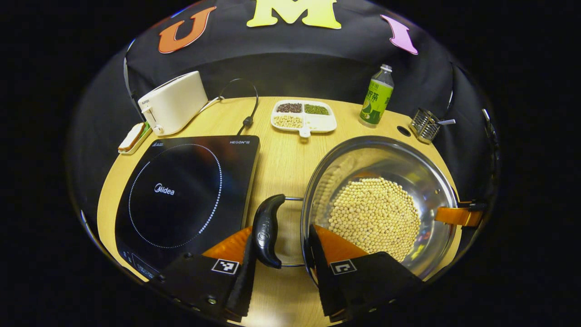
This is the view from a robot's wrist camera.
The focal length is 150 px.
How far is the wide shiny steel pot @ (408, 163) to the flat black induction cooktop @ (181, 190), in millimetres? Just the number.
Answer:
341
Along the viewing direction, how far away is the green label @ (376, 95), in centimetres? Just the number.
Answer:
25
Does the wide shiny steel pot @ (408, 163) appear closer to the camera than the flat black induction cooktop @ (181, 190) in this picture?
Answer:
no
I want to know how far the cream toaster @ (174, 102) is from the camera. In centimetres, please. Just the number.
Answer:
25
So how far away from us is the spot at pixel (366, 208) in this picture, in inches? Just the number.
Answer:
7
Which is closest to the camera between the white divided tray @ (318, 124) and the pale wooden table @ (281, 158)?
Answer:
pale wooden table
